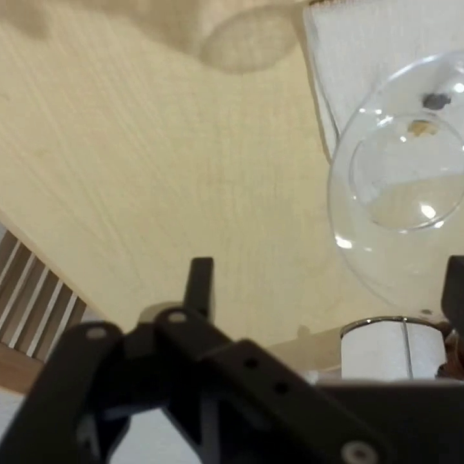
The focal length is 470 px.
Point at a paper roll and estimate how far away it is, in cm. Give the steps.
Location: (393, 350)
Opposite edges: (341, 351), (443, 347)
Size in pixels = sqrt((443 - 341)^2 + (351 - 347)^2) = 102 px
True size: about 15.6 cm
Depth = focal length * true size / size in pixels = 470 * 15.6 / 102 = 71.9 cm
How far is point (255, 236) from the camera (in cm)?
54.8
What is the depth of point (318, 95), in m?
0.344
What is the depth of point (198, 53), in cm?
33.3
